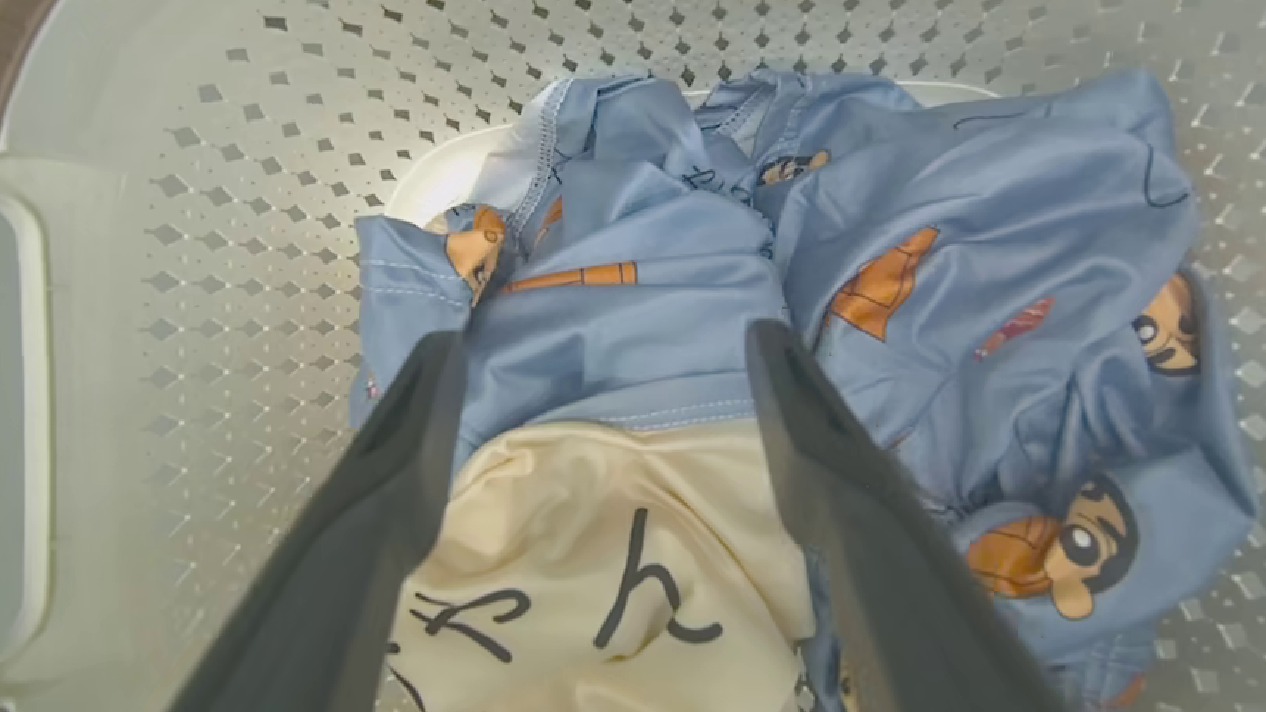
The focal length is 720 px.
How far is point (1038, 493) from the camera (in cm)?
17.0
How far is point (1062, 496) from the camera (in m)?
0.166
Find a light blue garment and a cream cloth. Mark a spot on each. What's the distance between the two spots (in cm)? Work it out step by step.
Light blue garment: pixel (760, 199), depth ~ 21.2 cm
Cream cloth: pixel (610, 522), depth ~ 17.5 cm
Gap in the image plane ~ 9.3 cm
Depth gap = 21.2 - 17.5 = 3.7 cm
Total distance = sqrt(gap in the image plane**2 + depth gap**2) = sqrt(9.3**2 + 3.7**2) = 10.0 cm
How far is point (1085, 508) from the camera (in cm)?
15.9
